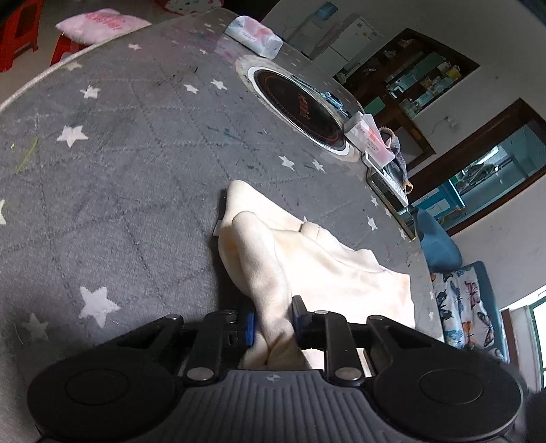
Report the depth value at the point at (200, 207). Use cm. Just the number. 18.6
Estimate how far from the lens the grey star-print table cover near (102, 190) is. Use cm. Just the number. 13.9
Find a tissue pack. Give the pixel, then the depth in cm. (254, 35), 43.6 cm
Point to the cream garment. (307, 269)
In the actual world, the point at (232, 188) is how far from the point at (297, 135), in cm? Just the number. 20.4
